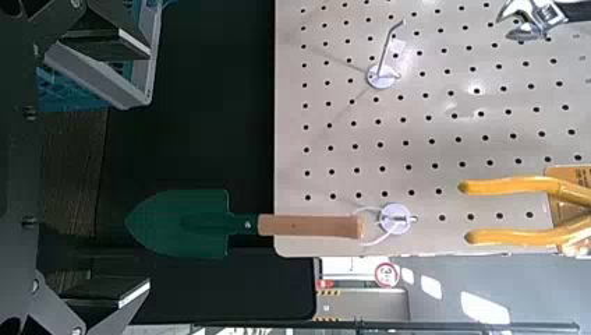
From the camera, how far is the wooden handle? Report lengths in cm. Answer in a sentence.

It's roughly 25.2 centimeters from the lens.

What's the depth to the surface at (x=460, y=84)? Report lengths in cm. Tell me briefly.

Depth: 35.4 centimeters.

